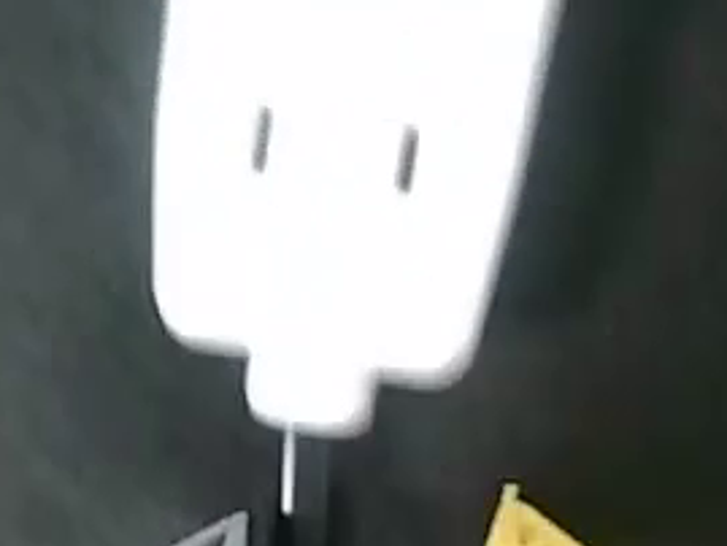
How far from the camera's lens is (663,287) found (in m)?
0.114

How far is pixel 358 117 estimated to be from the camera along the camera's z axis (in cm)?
9.6

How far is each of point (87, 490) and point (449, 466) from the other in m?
0.036

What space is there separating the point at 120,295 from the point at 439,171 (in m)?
0.038

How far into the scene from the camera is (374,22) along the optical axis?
9.4 centimetres

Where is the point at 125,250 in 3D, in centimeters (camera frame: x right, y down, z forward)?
(-2.3, -0.2, 11.7)

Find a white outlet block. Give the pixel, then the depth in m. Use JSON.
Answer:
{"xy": [371, 55], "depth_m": 0.095}

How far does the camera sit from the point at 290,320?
0.327 ft

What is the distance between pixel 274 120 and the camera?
0.316 feet

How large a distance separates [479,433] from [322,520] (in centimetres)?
1.8

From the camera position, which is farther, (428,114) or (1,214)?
(1,214)

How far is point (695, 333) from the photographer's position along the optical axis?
4.50 inches

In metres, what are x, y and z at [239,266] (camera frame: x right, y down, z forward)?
(-0.010, -0.001, 0.099)

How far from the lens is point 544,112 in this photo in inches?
4.42

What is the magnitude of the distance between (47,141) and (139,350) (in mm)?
21

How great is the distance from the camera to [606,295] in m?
0.114

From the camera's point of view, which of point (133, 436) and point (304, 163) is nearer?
point (304, 163)
